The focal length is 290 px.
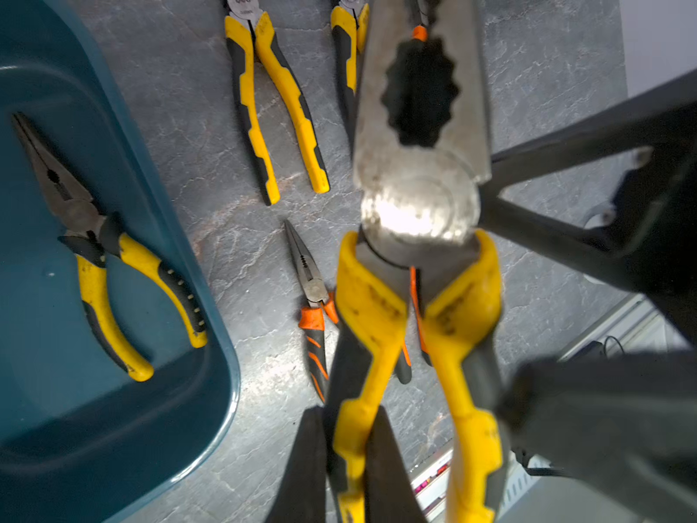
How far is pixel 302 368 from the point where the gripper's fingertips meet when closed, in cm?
16.4

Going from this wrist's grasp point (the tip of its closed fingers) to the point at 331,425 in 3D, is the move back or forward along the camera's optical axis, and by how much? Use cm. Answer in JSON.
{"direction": "back", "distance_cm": 2.1}

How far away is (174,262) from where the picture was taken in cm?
19.6

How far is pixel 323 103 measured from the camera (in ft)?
0.790

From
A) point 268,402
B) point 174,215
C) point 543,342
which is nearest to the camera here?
point 174,215

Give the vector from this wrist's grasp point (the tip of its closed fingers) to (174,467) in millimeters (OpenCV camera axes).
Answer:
(-91, 56, 61)

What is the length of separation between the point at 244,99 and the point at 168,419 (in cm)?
21.2

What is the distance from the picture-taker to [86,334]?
182 mm

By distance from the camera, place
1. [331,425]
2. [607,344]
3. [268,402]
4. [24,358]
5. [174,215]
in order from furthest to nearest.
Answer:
[607,344], [268,402], [24,358], [174,215], [331,425]

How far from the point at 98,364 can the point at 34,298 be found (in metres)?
0.053

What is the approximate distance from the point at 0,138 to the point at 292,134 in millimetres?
174

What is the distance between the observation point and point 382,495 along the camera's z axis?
61mm

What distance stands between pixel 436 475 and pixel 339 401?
0.326 meters

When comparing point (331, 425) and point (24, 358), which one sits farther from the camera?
point (24, 358)

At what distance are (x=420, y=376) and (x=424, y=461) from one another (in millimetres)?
89

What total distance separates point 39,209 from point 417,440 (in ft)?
1.180

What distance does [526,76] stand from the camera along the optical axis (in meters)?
0.342

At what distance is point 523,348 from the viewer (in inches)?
14.79

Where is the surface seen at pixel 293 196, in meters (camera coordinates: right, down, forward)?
(-0.045, -0.050, 0.236)

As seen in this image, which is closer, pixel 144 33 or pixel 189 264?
pixel 189 264

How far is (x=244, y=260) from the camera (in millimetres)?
224

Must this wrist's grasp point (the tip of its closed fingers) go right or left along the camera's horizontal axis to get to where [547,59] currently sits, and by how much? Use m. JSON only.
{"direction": "right", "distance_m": 0.239}

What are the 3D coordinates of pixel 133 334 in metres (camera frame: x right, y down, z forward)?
(-0.146, 0.046, 0.193)

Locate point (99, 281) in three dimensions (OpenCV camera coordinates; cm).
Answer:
(-15.3, 1.2, 17.3)

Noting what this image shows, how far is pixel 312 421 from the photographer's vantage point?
0.276 ft

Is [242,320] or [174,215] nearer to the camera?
[174,215]

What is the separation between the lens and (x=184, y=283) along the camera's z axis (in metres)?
0.193
